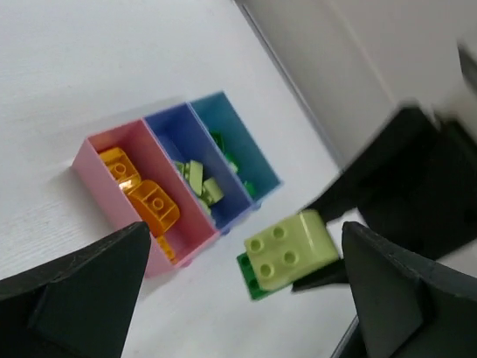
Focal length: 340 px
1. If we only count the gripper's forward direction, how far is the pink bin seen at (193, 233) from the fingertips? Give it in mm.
154 mm
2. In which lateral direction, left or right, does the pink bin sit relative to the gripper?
left
